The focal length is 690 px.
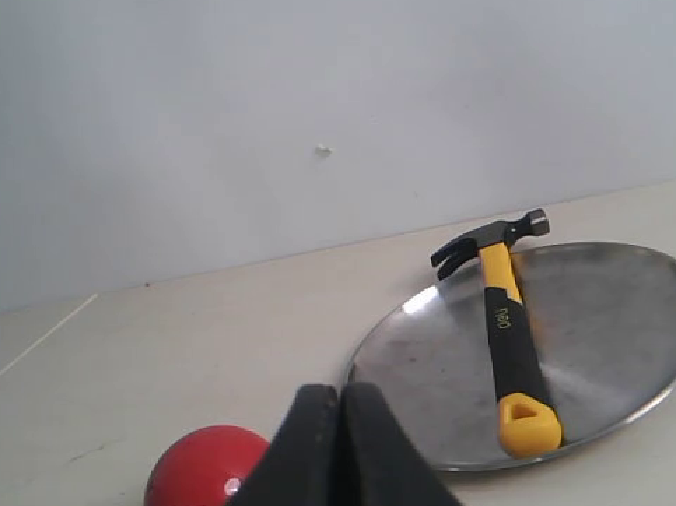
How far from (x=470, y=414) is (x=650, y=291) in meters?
0.158

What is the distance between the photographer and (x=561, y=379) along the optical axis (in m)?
0.461

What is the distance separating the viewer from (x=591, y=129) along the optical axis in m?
0.663

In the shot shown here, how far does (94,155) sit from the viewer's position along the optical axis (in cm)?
90.0

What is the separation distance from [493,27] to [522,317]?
0.312 meters

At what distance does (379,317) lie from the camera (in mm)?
645

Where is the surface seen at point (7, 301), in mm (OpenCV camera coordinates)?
(-551, 80, 1160)

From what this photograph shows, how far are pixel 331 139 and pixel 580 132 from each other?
10.34 inches

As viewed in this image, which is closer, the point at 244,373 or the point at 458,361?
the point at 458,361

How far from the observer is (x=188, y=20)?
749 millimetres

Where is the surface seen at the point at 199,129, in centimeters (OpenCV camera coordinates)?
(-16.6, -14.8, 82.3)

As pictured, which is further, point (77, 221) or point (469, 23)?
point (77, 221)

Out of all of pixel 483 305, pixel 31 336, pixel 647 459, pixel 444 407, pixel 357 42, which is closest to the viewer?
pixel 647 459

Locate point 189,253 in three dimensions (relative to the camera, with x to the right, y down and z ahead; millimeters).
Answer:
(-204, 1, 948)

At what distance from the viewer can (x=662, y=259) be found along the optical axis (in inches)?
20.18

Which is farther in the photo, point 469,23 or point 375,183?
point 375,183

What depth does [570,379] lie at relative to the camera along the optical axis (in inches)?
17.99

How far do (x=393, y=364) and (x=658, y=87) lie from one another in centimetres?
34.4

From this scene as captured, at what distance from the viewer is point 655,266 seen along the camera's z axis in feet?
1.687

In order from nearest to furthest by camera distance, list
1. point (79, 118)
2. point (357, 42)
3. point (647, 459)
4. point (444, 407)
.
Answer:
point (647, 459), point (444, 407), point (357, 42), point (79, 118)

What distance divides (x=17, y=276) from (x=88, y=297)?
0.434ft

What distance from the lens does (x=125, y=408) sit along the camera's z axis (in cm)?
70.3

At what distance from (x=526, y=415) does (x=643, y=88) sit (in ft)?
1.240
